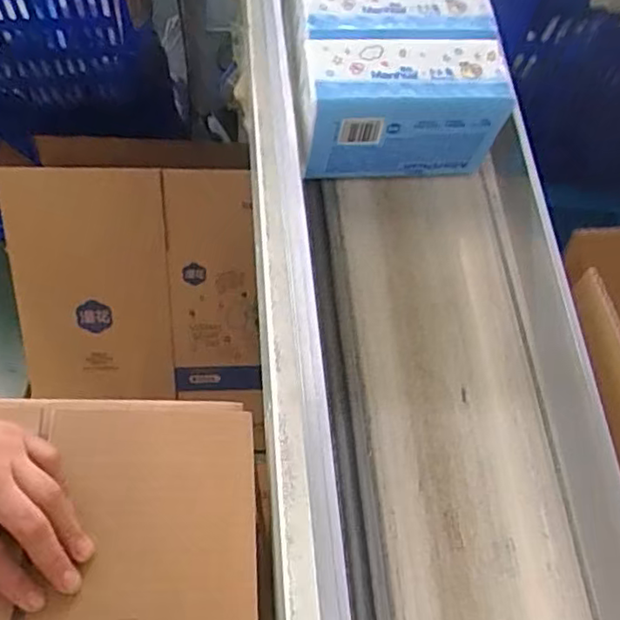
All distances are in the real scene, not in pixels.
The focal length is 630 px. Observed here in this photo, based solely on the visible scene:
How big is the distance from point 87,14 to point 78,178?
241mm

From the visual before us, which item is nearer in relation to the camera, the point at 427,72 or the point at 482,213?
the point at 427,72

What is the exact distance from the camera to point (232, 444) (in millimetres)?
428

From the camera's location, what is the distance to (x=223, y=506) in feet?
1.351

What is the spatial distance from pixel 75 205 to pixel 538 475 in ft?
2.745

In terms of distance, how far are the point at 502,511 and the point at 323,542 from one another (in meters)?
0.118

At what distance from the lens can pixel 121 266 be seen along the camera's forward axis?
105.8cm

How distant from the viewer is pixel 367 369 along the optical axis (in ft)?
1.386

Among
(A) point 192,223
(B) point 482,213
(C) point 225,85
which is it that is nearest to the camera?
(B) point 482,213

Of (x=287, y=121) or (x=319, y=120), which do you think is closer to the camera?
(x=319, y=120)

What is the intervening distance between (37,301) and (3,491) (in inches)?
30.88

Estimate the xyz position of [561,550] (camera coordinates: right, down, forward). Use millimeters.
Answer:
(153, 147, 387)

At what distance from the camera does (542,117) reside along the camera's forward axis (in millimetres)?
869

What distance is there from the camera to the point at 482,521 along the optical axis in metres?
0.388

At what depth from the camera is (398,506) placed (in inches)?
15.12

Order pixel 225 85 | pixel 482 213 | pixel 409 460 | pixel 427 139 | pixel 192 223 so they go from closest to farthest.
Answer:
1. pixel 409 460
2. pixel 427 139
3. pixel 482 213
4. pixel 192 223
5. pixel 225 85

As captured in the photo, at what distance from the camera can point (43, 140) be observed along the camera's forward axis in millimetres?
1098

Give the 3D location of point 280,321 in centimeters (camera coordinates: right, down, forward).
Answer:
(-2.0, 0.8, 42.9)

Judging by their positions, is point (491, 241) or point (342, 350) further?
point (491, 241)

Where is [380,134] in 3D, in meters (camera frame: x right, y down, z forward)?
(0.048, -0.119, 0.430)

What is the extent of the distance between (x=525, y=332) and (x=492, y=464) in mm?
101

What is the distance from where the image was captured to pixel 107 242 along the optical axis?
1039mm

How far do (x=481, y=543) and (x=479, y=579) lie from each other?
0.067 ft
